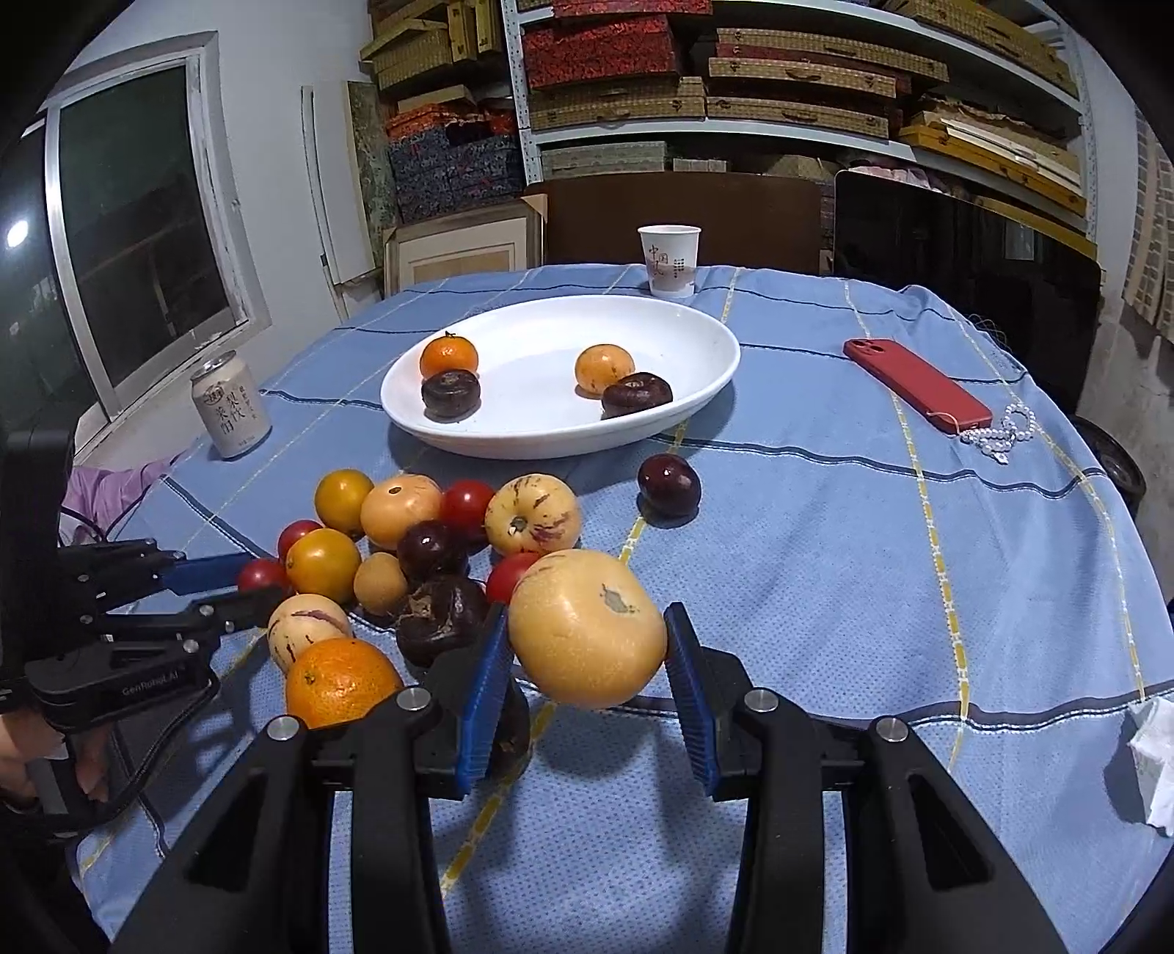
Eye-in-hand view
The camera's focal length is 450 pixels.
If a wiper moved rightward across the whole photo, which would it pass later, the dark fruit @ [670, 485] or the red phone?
The red phone.
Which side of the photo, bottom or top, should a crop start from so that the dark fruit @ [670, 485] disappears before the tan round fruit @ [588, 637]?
Top.
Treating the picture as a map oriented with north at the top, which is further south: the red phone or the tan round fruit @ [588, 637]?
The tan round fruit.
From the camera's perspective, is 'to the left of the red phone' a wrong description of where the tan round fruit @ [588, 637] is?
No.
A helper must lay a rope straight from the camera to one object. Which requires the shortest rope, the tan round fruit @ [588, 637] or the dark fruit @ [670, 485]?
The tan round fruit.
